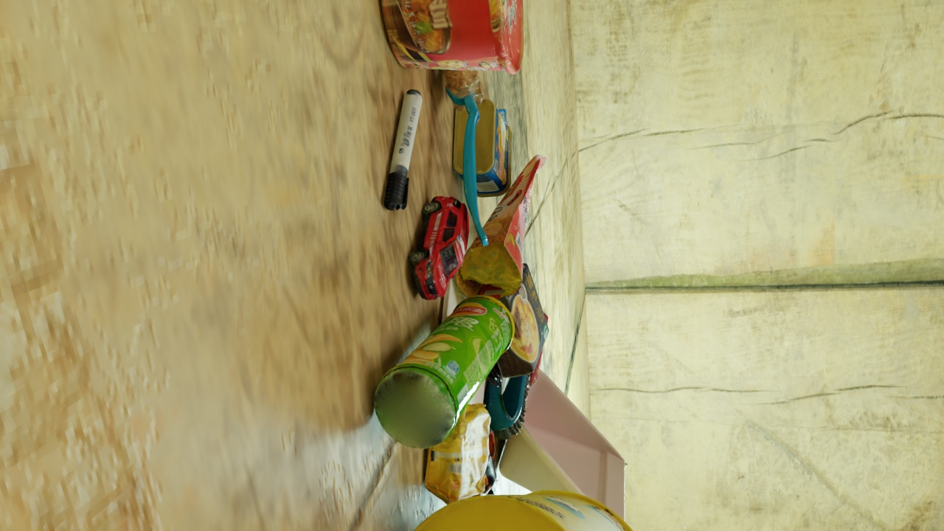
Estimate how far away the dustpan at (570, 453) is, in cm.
105.4
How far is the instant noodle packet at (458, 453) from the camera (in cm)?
72.0
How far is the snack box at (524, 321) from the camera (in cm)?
85.1
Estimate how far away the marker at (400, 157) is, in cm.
61.1
